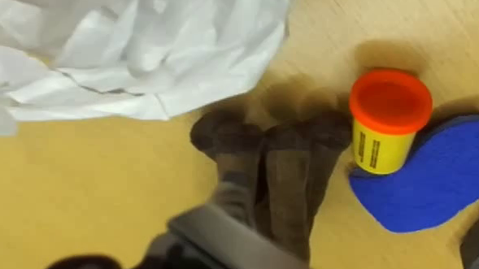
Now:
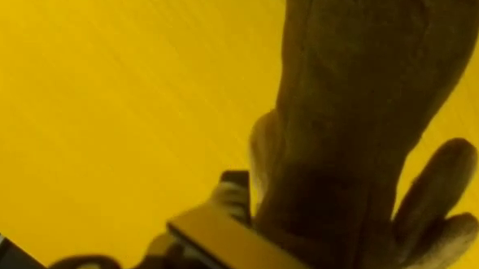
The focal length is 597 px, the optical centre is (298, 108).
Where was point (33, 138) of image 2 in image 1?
out of view
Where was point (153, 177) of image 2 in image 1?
out of view
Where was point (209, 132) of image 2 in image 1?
out of view
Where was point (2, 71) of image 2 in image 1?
out of view
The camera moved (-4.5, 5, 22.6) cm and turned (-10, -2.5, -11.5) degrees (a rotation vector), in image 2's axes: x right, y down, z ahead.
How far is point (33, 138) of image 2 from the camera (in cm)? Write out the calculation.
In image 1: out of view, so can't triangulate
Depth ≈ 46.0 cm
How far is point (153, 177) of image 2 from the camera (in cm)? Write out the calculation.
In image 1: out of view, so can't triangulate
Depth ≈ 44.9 cm
